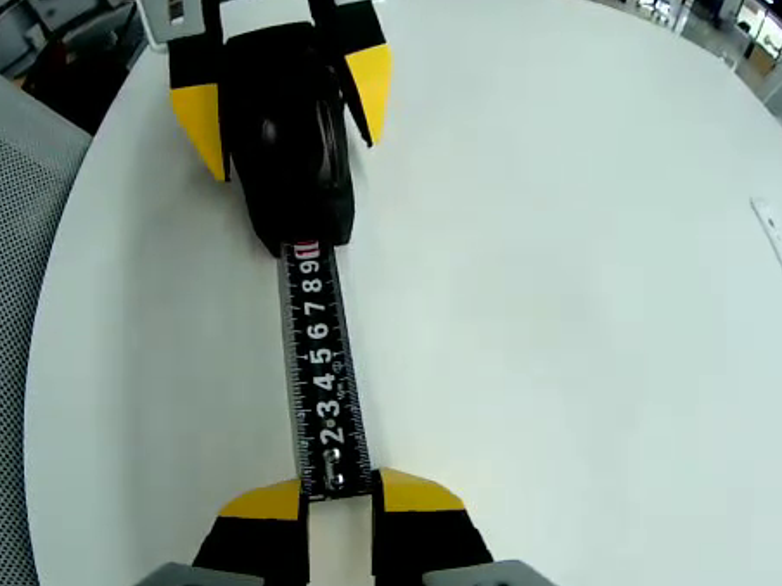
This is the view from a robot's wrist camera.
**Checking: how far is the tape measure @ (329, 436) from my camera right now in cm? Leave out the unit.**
12

